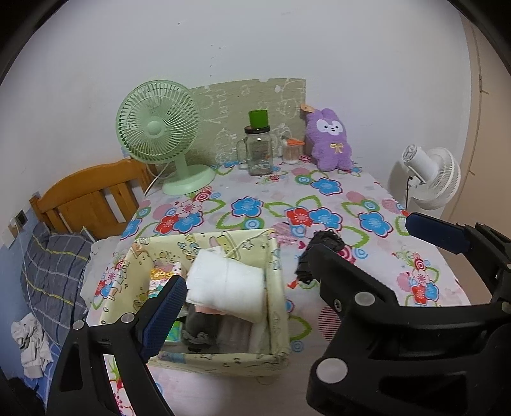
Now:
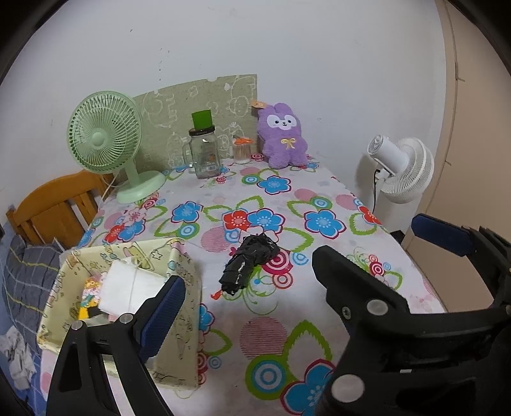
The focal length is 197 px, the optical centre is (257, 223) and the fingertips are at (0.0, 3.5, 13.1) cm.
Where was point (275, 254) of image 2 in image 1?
[340, 249]
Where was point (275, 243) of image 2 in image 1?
[341, 239]
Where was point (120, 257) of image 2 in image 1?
[204, 247]
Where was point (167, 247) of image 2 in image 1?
[261, 237]
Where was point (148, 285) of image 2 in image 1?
[242, 275]
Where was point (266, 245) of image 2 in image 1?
[335, 240]
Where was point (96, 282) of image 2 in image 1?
[167, 272]
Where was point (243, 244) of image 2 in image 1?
[315, 239]
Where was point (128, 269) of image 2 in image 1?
[219, 258]
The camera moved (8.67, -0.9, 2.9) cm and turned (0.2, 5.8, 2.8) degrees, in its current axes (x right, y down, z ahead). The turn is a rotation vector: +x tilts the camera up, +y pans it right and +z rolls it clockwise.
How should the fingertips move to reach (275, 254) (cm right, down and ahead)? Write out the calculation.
In image 1: (340, 249)
Lens distortion: too large to triangulate
Depth ≈ 29.7 cm
Right of the camera = (x - centre x) * depth / focal length = (275 - 257) * 29.7 / 197 = 2.7 cm
Down from the camera = (y - centre y) * depth / focal length = (254 - 223) * 29.7 / 197 = 4.7 cm
From the fingertips = (right, down, depth) - fingertips = (2.7, 4.7, 29.7) - (0.0, 3.5, 13.1) = (2.7, 1.2, 16.6) cm
Between the fingers? no
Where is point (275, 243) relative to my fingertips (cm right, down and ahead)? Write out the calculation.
In image 1: (341, 239)
Lens distortion: too large to triangulate
Depth ≈ 30.5 cm
Right of the camera = (x - centre x) * depth / focal length = (275 - 257) * 30.5 / 197 = 2.8 cm
Down from the camera = (y - centre y) * depth / focal length = (243 - 223) * 30.5 / 197 = 3.1 cm
From the fingertips = (right, down, depth) - fingertips = (2.8, 3.1, 30.5) - (0.0, 3.5, 13.1) = (2.8, -0.4, 17.4) cm
Between the fingers? no
